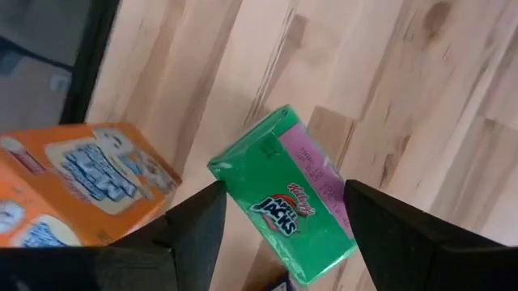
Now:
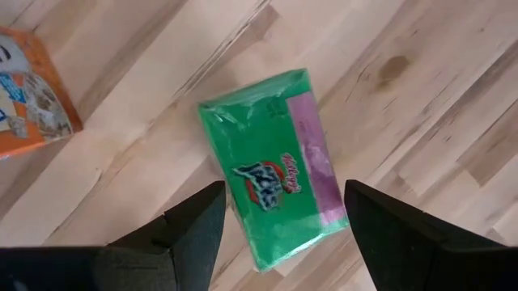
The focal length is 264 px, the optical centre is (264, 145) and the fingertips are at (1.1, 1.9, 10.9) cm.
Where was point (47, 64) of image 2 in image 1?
[141, 139]
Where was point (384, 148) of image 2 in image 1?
[458, 96]
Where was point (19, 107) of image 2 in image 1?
[140, 178]
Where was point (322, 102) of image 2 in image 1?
[376, 80]
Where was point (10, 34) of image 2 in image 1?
[112, 125]
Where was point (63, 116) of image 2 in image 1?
[167, 176]
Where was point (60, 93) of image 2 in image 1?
[157, 158]
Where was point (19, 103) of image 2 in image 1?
[139, 175]
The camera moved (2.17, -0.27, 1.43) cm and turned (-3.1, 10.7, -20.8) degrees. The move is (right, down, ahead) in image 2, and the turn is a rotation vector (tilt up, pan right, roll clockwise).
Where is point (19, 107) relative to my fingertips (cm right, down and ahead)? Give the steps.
Match in image 1: (140, 178)
Lens distortion: small
Without the rotation = (140, 178) rotated by (3.1, -10.7, 20.8) degrees = (73, 106)
Disparity in x = 73 - 19 = 54 px
Pixels from centre = 73 - 264 = -191 px
Depth = (focal length · move right - pixels from centre · move ahead) / disparity = (264 · 2.17 - (-191) · 1.43) / 54 = (572.88 - (-273.13)) / 54 = 846.01 / 54 = 15.7 cm
Right of the camera ≈ -14.8 cm
Down from the camera ≈ -2.3 cm
From the fingertips = (right, down, depth) - fingertips = (-14.8, -2.3, 15.7) - (1.1, 1.9, 10.9) = (-15.9, -4.2, 4.8) cm
Between the fingers? no
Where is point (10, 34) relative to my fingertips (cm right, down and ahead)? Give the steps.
Match in image 1: (112, 125)
Lens distortion: small
Without the rotation = (112, 125) rotated by (3.1, -10.7, 20.8) degrees = (60, 37)
Disparity in x = 60 - 10 = 50 px
Pixels from centre = 60 - 264 = -204 px
Depth = (focal length · move right - pixels from centre · move ahead) / disparity = (264 · 2.17 - (-204) · 1.43) / 50 = (572.88 - (-291.72)) / 50 = 864.6 / 50 = 17.3 cm
Right of the camera ≈ -16.9 cm
Down from the camera ≈ -7.4 cm
From the fingertips = (right, down, depth) - fingertips = (-16.9, -7.4, 17.3) - (1.1, 1.9, 10.9) = (-18.0, -9.3, 6.4) cm
Between the fingers? no
